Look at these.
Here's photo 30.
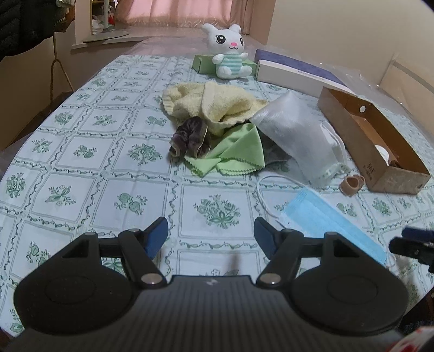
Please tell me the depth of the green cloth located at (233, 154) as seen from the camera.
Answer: The green cloth located at (233, 154) sits about 27.8 cm away.
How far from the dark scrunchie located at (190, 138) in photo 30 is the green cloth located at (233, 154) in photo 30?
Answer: Approximately 6.4 cm.
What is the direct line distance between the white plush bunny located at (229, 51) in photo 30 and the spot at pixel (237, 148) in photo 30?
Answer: That's roughly 37.3 cm.
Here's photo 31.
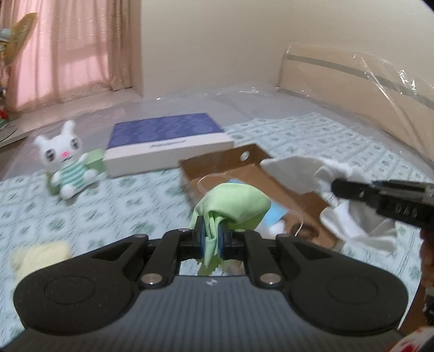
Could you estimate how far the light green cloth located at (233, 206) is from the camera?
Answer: It's about 14.7 cm away.
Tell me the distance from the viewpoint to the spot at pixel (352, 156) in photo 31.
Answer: It's 63.5 cm away.
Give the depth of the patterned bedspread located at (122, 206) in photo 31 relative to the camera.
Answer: The camera is 41.4 cm from the patterned bedspread located at (122, 206) in photo 31.
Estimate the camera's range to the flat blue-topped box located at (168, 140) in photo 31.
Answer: It's 54.8 cm away.
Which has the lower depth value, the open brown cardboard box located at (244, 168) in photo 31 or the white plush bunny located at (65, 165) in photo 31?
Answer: Closer: the white plush bunny
